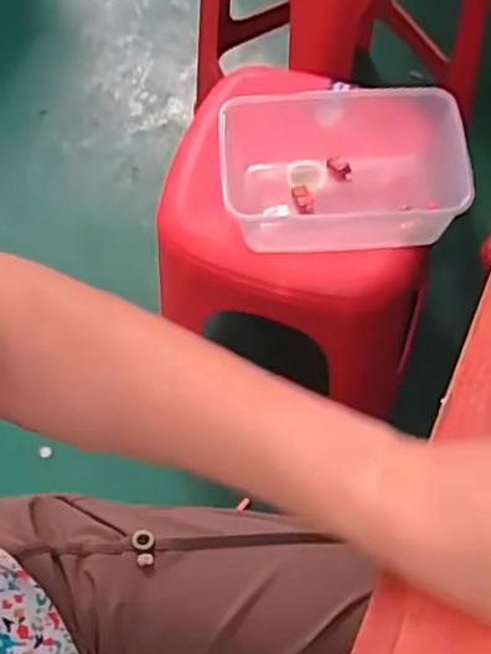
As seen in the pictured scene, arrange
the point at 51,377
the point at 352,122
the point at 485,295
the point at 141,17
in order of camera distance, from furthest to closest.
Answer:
1. the point at 141,17
2. the point at 352,122
3. the point at 485,295
4. the point at 51,377

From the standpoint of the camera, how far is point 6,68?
4.645 feet

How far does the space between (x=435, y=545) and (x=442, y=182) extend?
0.61 m

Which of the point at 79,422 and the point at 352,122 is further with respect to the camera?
the point at 352,122

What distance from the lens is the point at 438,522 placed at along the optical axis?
0.26 metres

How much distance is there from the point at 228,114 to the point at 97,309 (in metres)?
0.50

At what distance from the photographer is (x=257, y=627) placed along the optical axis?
36.7 centimetres

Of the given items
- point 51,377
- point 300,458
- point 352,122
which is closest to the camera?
point 300,458

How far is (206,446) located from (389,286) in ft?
1.70

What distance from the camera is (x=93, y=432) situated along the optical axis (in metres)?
0.31

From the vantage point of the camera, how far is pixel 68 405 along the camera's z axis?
306 mm

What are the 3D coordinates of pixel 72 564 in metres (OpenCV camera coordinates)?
(-0.101, 0.138, 0.396)

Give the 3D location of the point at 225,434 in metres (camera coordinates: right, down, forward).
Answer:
(-0.008, 0.045, 0.285)

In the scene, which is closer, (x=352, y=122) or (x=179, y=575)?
(x=179, y=575)

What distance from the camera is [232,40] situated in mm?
1248

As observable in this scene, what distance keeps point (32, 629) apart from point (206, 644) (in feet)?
0.30

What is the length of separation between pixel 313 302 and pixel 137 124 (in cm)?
69.5

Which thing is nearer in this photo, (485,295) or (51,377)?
(51,377)

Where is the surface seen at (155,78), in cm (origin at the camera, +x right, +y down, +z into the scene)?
(-15.2, -41.8, 137.2)

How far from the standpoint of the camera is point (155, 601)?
0.38m

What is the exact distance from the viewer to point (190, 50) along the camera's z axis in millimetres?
1331

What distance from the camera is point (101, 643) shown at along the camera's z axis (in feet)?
1.23

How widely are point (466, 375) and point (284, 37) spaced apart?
1.02 meters
